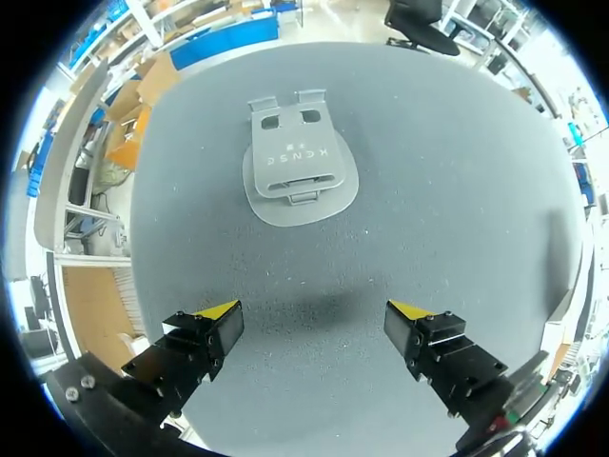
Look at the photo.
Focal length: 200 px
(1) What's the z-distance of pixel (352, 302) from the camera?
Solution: 0.14 m.
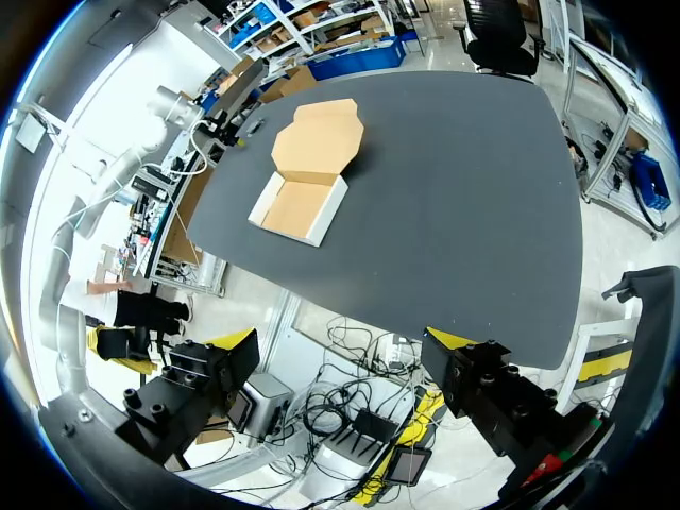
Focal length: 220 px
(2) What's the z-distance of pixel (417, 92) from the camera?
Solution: 0.45 m.
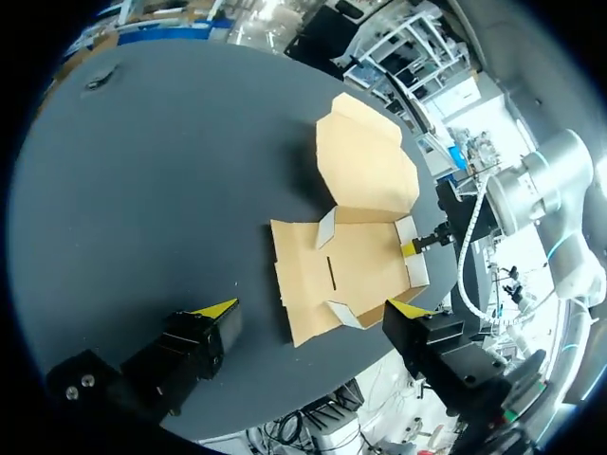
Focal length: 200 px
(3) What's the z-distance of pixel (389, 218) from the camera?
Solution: 0.35 m.
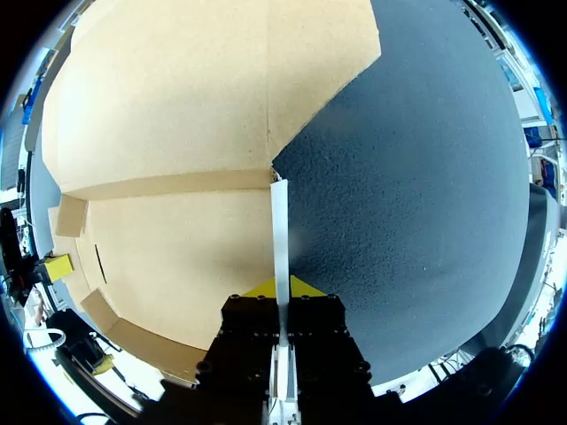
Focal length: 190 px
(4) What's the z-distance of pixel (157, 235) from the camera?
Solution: 0.11 m.
